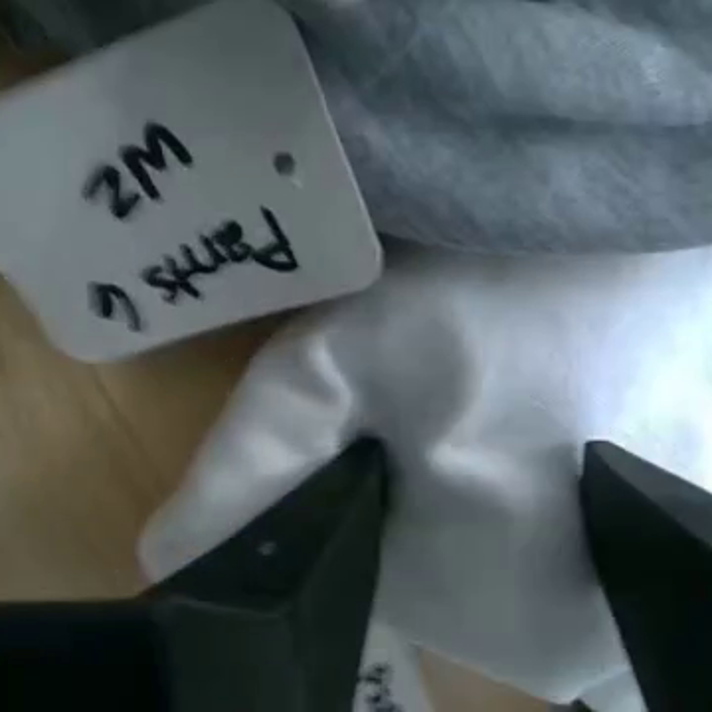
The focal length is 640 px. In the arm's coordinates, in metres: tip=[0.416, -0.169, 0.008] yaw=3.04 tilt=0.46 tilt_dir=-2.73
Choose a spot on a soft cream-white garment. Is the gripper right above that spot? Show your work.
Soft cream-white garment: at (580, 428)
Spot straight below the gripper: (491, 467)
Error right in the picture ≈ 0.013 m
Error up in the picture ≈ 0.007 m
Picture right, in the arm's axes = (cos(yaw), sin(yaw)) = (cos(3.04), sin(3.04)) = (-0.995, 0.101)
Picture up, in the arm's axes = (-sin(yaw), cos(yaw)) = (-0.101, -0.995)
Move = error right * picture right + error up * picture up = 0.013 * (-0.995, 0.101) + 0.007 * (-0.101, -0.995) = (-0.014, -0.006) m
New position = tip + move = (0.416, -0.169) + (-0.014, -0.006) = (0.402, -0.175) m
Length of the move = sqrt((-0.014)^2 + (-0.006)^2) = 0.015 m
Lined up (within 0.02 m)? 0.015 < 0.02, so yes
